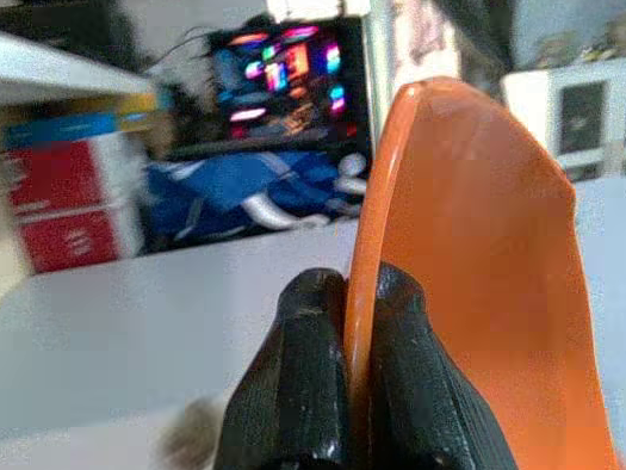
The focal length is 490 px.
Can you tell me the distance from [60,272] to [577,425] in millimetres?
778

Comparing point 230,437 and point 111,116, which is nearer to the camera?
point 230,437

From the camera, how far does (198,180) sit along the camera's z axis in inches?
33.72

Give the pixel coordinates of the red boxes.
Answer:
[72,203]

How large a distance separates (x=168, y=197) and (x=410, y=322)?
84.5cm

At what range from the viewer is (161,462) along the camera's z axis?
1.037 ft

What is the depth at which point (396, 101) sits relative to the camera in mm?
99

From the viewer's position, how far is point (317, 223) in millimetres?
813

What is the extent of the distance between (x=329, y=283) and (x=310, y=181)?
0.86 metres

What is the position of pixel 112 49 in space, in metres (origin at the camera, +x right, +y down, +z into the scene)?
(-0.381, -0.352, 0.927)

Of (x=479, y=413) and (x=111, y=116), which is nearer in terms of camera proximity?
(x=479, y=413)

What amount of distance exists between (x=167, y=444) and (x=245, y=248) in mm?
443

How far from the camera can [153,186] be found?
87.2 cm

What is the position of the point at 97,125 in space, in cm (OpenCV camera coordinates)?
(-35.8, -18.1, 80.5)

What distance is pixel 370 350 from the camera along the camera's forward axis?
72 millimetres

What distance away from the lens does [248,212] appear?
866 mm

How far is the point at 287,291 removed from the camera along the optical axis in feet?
0.28

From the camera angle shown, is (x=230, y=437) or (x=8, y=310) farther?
(x=8, y=310)
